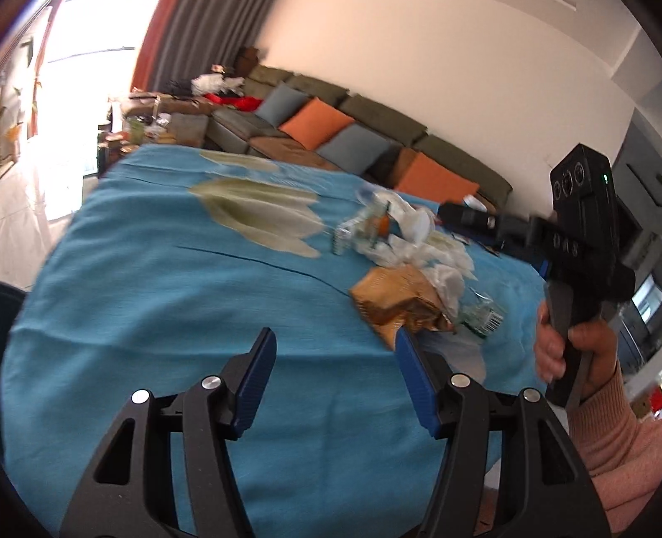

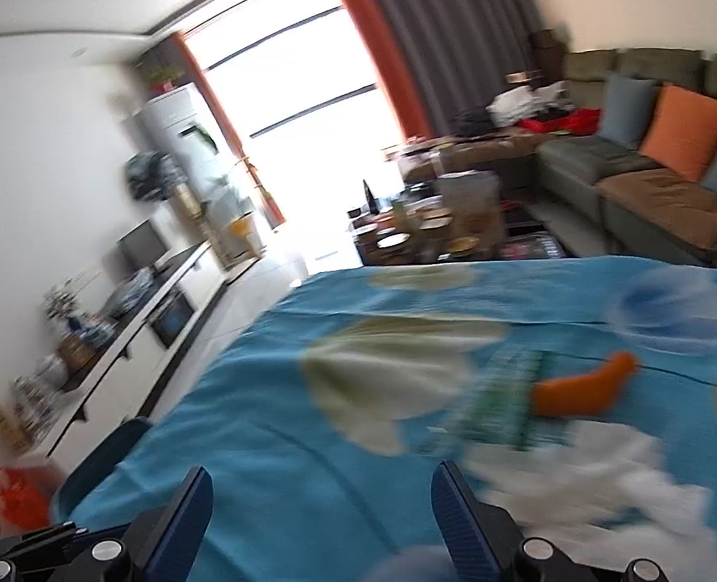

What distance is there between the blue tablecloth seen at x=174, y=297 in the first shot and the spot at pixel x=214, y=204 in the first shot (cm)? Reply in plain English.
Taking depth into account, the blue tablecloth seen at x=174, y=297 in the first shot and the spot at pixel x=214, y=204 in the first shot are 11 cm apart.
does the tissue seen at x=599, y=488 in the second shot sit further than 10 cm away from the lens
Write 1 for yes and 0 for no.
1
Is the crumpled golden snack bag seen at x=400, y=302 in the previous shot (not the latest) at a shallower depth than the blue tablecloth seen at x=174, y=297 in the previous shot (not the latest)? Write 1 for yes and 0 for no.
0
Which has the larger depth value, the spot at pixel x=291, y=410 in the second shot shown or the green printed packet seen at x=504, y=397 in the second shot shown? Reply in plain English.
Between the spot at pixel x=291, y=410 in the second shot shown and the green printed packet seen at x=504, y=397 in the second shot shown, the one lying at greater depth is the spot at pixel x=291, y=410 in the second shot shown.
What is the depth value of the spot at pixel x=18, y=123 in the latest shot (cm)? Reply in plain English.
Relative to the camera, the spot at pixel x=18, y=123 in the latest shot sits at a depth of 172 cm.
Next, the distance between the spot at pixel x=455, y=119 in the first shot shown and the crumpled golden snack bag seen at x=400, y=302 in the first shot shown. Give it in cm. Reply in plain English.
The direct distance between the spot at pixel x=455, y=119 in the first shot shown and the crumpled golden snack bag seen at x=400, y=302 in the first shot shown works out to 186 cm.
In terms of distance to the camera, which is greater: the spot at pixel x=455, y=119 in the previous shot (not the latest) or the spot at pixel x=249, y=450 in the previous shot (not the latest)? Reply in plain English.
Of the spot at pixel x=455, y=119 in the previous shot (not the latest) and the spot at pixel x=249, y=450 in the previous shot (not the latest), the one farther from the camera is the spot at pixel x=455, y=119 in the previous shot (not the latest).
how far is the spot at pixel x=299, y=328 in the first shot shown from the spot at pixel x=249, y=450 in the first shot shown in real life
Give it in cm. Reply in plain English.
The real-world distance between the spot at pixel x=249, y=450 in the first shot shown and the spot at pixel x=299, y=328 in the first shot shown is approximately 8 cm.
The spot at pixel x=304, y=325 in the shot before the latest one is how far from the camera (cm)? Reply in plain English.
The distance between the lens and the spot at pixel x=304, y=325 in the shot before the latest one is 16 cm.
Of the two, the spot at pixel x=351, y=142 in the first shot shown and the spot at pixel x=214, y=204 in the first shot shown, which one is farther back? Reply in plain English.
Depth comparison of the spot at pixel x=351, y=142 in the first shot shown and the spot at pixel x=214, y=204 in the first shot shown: the farther is the spot at pixel x=351, y=142 in the first shot shown.
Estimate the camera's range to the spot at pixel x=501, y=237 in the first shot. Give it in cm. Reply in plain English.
The spot at pixel x=501, y=237 in the first shot has a depth from the camera of 17 cm.
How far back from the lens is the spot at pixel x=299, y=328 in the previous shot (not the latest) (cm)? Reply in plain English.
The depth of the spot at pixel x=299, y=328 in the previous shot (not the latest) is 15 cm.
